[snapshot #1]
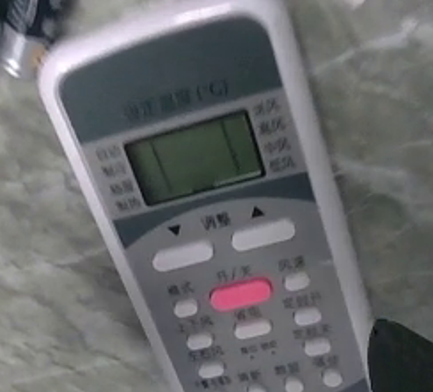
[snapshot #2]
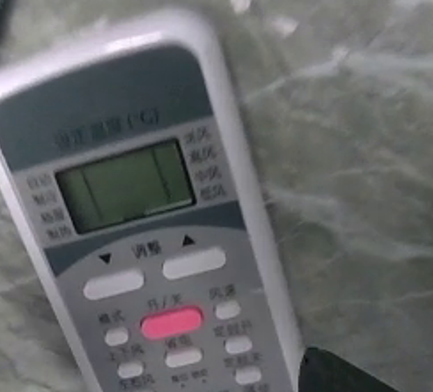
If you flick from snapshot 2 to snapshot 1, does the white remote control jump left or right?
Right
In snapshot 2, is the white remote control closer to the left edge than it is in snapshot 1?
Yes
